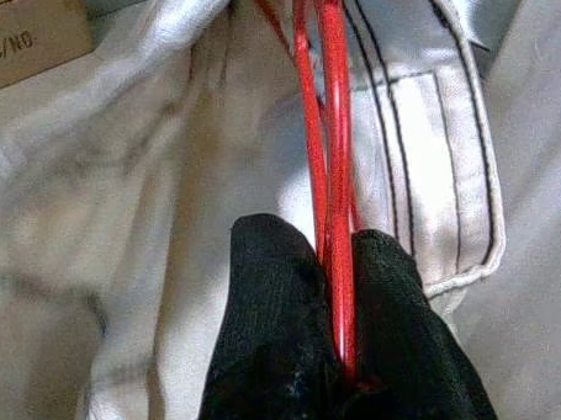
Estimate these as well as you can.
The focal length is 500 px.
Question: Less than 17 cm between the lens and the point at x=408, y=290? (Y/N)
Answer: Y

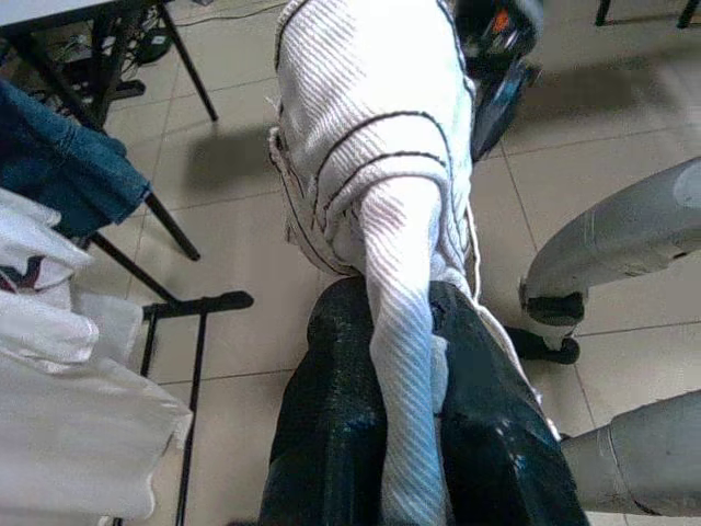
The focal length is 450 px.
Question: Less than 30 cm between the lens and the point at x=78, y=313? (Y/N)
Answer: N

